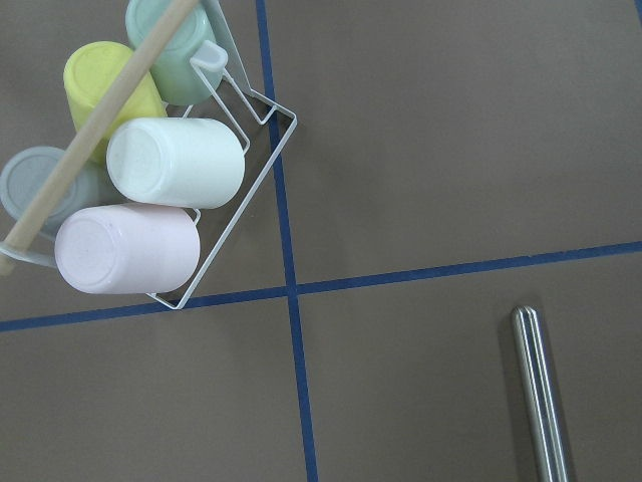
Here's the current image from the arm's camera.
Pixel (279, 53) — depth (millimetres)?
496
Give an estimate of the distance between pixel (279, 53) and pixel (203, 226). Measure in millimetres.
201
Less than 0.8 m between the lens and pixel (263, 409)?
yes
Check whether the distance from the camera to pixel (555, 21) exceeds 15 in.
yes
